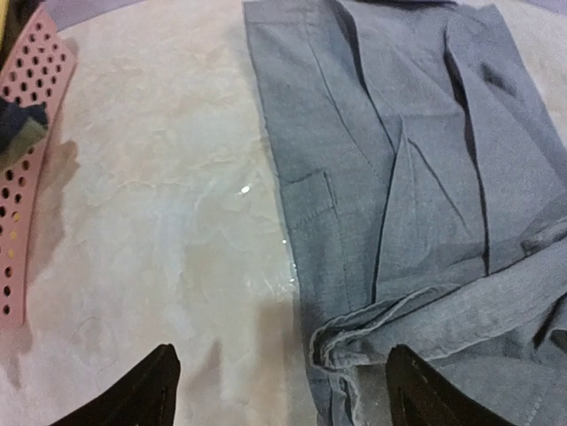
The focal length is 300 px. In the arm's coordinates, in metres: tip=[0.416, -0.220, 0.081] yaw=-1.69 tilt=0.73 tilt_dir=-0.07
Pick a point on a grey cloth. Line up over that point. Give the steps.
Grey cloth: pixel (420, 155)
Spot straight below the gripper: (288, 335)
Offset right in the image ≈ 0.085 m
Offset up in the image ≈ 0.108 m
Image right, in the arm's axes = (cos(yaw), sin(yaw)) = (cos(-1.69), sin(-1.69)) = (-0.119, -0.993)
Image up, in the arm's axes = (-sin(yaw), cos(yaw)) = (0.993, -0.119)
Move = offset right × image right + offset up × image up = 0.085 × (-0.119, -0.993) + 0.108 × (0.993, -0.119) = (0.097, -0.097) m
New position = tip + move = (0.416, -0.220) + (0.097, -0.097) = (0.513, -0.317) m
Length of the move = √(0.097² + (-0.097)²) = 0.137 m
Lined up before moving (within 0.02 m)? 0.137 ≥ 0.02, so no
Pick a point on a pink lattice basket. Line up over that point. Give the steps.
Pink lattice basket: pixel (36, 73)
Spot straight below the gripper: (288, 335)
Offset right in the image ≈ -0.220 m
Offset up in the image ≈ 0.191 m
Image right, in the arm's axes = (cos(yaw), sin(yaw)) = (cos(-1.69), sin(-1.69)) = (-0.119, -0.993)
Image up, in the arm's axes = (-sin(yaw), cos(yaw)) = (0.993, -0.119)
Move = offset right × image right + offset up × image up = -0.220 × (-0.119, -0.993) + 0.191 × (0.993, -0.119) = (0.216, 0.196) m
New position = tip + move = (0.416, -0.220) + (0.216, 0.196) = (0.632, -0.024) m
Length of the move = √(0.216² + 0.196²) = 0.292 m
Lined up before moving (within 0.02 m)? 0.292 ≥ 0.02, so no
